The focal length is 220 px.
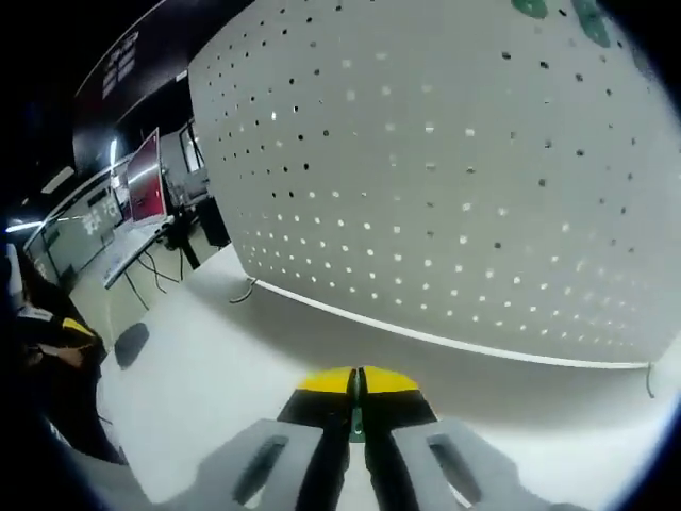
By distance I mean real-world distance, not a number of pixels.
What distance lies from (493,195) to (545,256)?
62mm

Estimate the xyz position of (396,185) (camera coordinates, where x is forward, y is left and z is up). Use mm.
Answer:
(152, -30, 54)

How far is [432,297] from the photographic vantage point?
194 millimetres

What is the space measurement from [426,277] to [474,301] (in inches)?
1.92

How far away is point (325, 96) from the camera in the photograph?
132mm

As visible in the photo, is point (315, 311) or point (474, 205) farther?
point (315, 311)

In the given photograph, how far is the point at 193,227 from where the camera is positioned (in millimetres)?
3138

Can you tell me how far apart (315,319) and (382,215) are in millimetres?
167

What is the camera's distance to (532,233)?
118 mm

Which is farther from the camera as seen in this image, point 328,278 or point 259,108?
point 328,278

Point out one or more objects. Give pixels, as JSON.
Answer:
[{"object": "hook", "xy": [358, 410]}]

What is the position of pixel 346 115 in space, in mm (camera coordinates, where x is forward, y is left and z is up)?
(135, 5, 103)

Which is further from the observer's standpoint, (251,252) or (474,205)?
(251,252)

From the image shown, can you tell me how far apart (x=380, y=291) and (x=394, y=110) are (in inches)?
6.39

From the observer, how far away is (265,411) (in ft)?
0.583

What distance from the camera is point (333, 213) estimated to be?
0.193m

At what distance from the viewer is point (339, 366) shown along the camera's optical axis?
0.219 metres

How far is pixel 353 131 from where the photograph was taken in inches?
5.56
